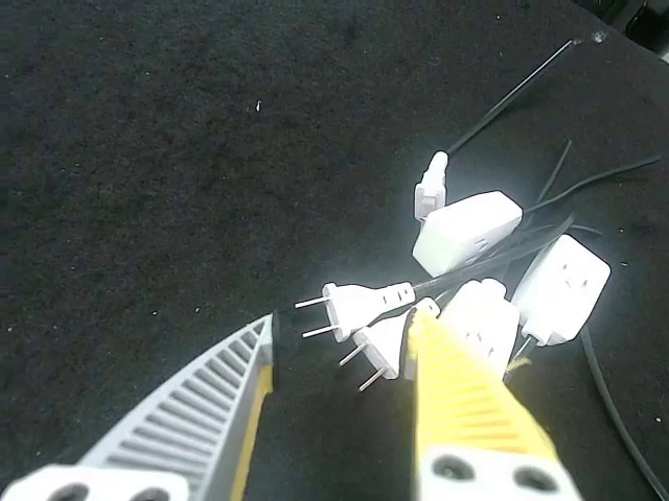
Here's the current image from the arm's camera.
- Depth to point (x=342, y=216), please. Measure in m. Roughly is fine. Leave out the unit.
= 0.23
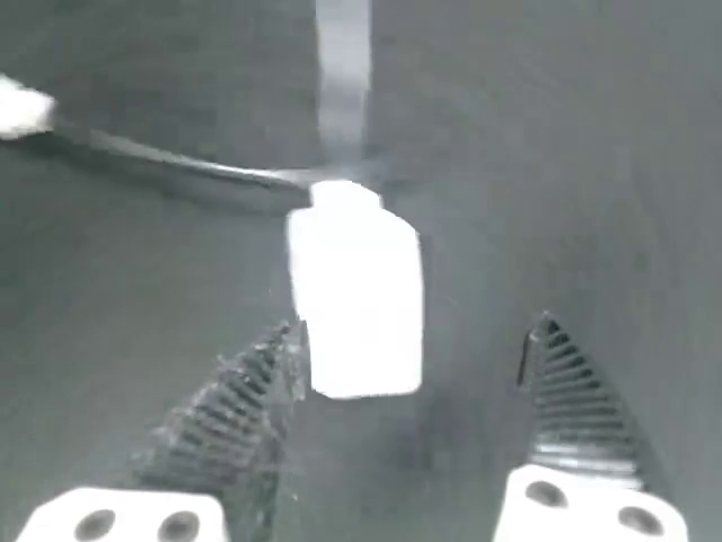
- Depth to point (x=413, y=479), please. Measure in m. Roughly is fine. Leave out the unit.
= 0.17
